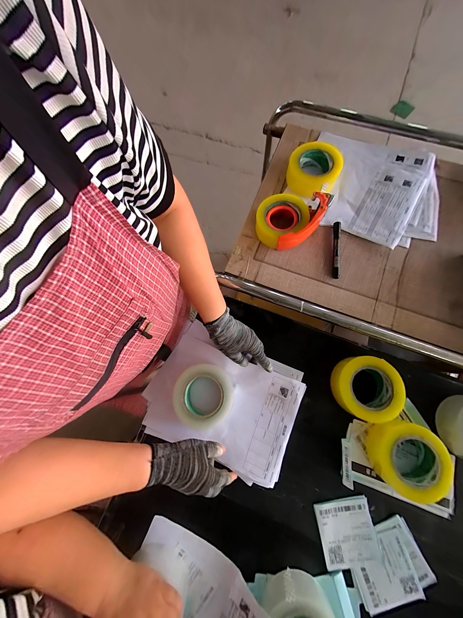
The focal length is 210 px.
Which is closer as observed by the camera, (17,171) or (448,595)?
(17,171)

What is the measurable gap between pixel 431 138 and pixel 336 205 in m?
0.285

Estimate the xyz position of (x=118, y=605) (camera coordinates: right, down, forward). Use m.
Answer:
(-0.168, 0.440, 0.311)

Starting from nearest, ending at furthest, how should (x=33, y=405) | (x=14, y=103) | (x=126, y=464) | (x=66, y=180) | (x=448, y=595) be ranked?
1. (x=14, y=103)
2. (x=66, y=180)
3. (x=33, y=405)
4. (x=126, y=464)
5. (x=448, y=595)

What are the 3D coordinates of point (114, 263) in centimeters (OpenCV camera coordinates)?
(-11.8, -4.6, 21.0)

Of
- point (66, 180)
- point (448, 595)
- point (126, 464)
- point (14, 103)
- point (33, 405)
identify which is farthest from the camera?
point (448, 595)

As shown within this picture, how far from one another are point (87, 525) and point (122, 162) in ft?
1.842

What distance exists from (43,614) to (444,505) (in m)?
0.684

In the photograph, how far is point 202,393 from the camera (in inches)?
18.45

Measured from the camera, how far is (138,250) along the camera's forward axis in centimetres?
23.3

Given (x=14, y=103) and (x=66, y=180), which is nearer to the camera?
(x=14, y=103)

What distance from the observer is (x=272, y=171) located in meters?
0.546

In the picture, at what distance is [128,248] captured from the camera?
0.221 meters

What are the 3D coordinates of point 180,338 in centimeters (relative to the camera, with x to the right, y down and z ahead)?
(-12.5, 7.2, 51.0)

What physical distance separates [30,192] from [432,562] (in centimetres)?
77.5

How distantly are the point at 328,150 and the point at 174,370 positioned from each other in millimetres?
645

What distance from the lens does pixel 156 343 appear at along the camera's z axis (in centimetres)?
35.1

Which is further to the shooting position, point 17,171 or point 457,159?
point 457,159

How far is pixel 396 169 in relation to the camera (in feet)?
1.677

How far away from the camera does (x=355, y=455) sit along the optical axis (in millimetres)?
426

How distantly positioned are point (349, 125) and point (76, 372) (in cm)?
79.8

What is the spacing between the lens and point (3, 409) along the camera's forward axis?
0.172m

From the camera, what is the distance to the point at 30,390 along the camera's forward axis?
18.4cm
